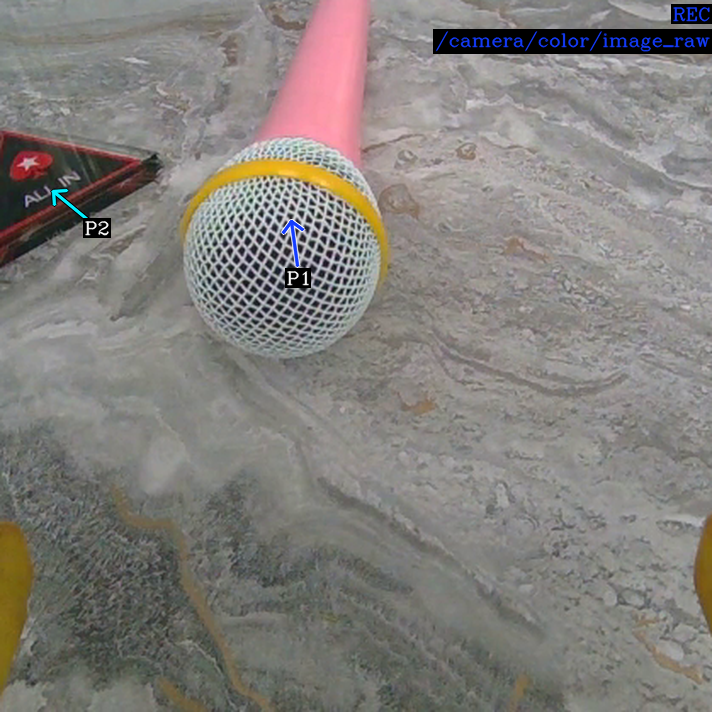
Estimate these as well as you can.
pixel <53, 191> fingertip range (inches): 6.9
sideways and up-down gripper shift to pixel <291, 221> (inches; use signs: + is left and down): +0.6, -0.9
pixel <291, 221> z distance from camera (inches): 6.0
